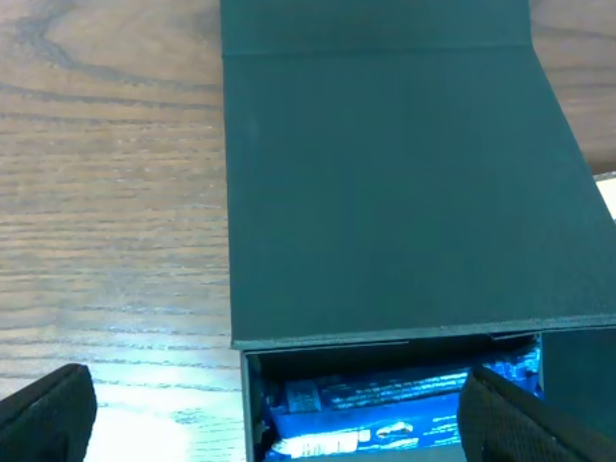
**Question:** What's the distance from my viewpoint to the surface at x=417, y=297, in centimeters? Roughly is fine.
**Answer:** Maybe 21 centimeters.

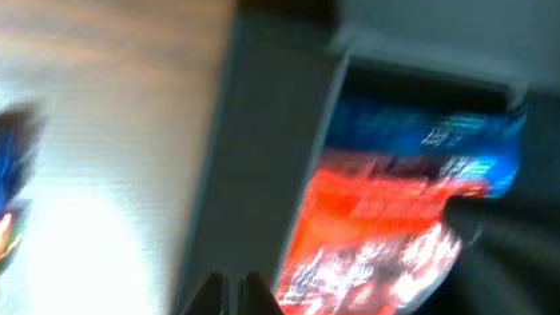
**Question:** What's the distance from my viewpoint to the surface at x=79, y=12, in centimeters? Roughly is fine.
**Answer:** Maybe 16 centimeters.

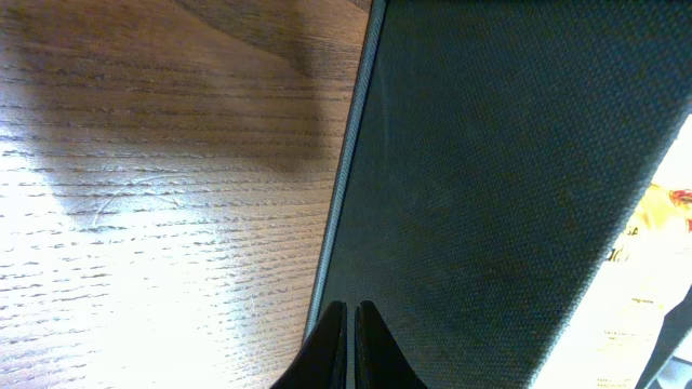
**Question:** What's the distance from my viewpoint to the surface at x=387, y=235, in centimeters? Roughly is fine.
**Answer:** Maybe 11 centimeters.

